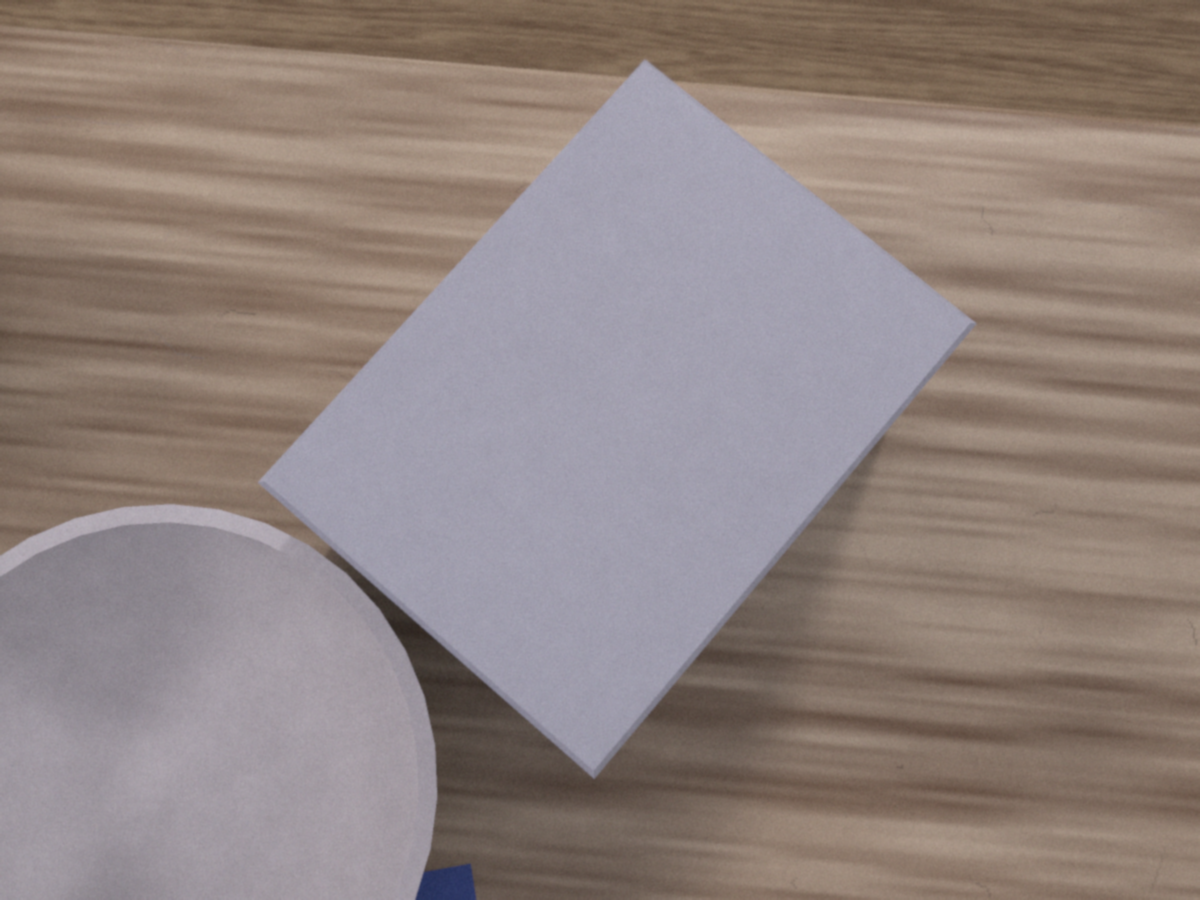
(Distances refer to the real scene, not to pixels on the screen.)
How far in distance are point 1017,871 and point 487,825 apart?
95mm

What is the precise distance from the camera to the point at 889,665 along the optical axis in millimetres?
272

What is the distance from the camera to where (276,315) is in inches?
11.20

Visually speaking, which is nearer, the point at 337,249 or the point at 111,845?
the point at 111,845

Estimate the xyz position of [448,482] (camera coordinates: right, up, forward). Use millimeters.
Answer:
(-22, -5, 213)

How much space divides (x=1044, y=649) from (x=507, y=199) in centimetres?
13.2

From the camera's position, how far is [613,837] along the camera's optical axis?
0.873 feet

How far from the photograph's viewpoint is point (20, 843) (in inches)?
10.16

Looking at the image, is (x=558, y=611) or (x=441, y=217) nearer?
(x=558, y=611)

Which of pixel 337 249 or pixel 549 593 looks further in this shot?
pixel 337 249

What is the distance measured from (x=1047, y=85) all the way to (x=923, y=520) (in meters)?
1.03

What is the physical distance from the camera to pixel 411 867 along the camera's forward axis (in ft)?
0.77

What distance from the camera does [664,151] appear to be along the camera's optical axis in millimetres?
222

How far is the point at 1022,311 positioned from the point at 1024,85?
1.00m

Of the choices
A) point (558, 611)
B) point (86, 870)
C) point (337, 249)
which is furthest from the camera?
point (337, 249)

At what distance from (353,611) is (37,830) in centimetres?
7.2

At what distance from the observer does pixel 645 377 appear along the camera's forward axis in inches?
8.48

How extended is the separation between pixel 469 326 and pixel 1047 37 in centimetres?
112.1

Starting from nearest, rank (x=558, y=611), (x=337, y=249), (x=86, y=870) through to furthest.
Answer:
(x=558, y=611) → (x=86, y=870) → (x=337, y=249)

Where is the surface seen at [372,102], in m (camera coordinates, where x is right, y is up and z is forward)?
(-0.045, 0.069, 0.293)

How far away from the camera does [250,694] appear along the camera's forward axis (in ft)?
0.87

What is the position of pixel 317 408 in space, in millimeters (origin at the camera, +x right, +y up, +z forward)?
(-54, 8, 281)

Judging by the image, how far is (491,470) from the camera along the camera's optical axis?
0.21m
